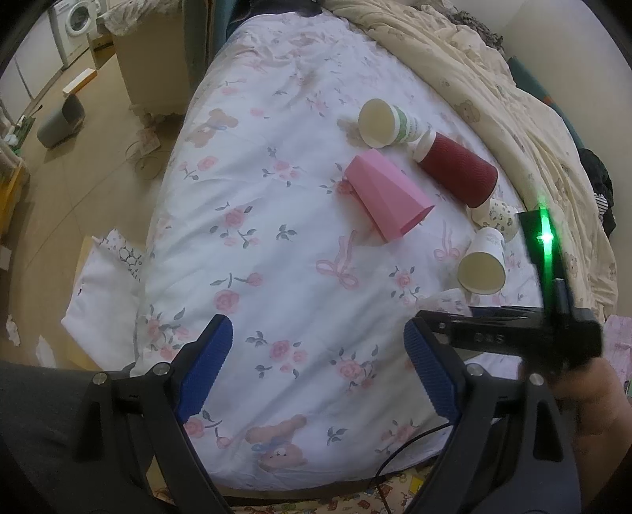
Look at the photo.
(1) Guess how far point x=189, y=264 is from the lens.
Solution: about 18.6 cm
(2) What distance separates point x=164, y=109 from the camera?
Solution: about 64.4 cm
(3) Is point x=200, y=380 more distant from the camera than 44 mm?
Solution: yes
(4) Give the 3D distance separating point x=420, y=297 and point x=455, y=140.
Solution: about 35.6 cm
